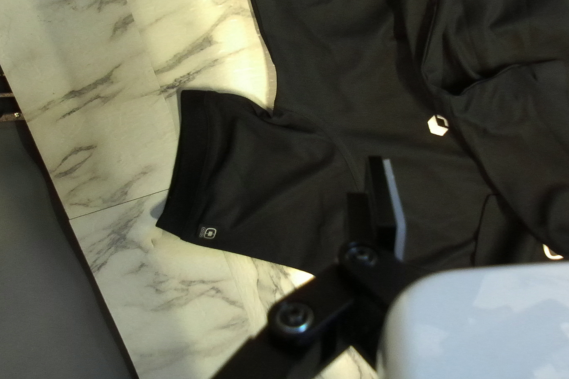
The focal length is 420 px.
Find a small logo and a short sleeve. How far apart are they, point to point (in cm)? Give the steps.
Small logo: pixel (208, 232), depth ≈ 45.3 cm
Short sleeve: pixel (250, 174), depth ≈ 44.1 cm
Offset across the image ≈ 7.7 cm
Depth offset = 45.3 − 44.1 = 1.2 cm
Total distance = √(offset across the image² + depth offset²) = √(7.7² + 1.2²) = 7.8 cm
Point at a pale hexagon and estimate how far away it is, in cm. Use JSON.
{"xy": [439, 124], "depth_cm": 41.8}
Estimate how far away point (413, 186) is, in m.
0.431
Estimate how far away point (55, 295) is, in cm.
45.0
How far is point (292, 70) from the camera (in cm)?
41.9
